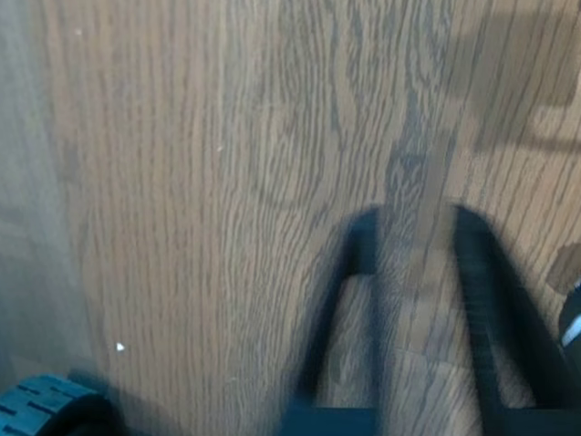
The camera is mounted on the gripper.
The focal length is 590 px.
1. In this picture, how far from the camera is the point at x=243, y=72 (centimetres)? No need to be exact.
approximately 33 centimetres
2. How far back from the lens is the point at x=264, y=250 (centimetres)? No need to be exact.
approximately 39 centimetres
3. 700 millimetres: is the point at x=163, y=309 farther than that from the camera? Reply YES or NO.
NO
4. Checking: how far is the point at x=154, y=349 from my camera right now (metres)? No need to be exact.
approximately 0.48 metres
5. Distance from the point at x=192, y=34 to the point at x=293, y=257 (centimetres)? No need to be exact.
approximately 15 centimetres
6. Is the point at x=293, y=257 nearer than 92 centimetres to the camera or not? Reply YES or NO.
YES
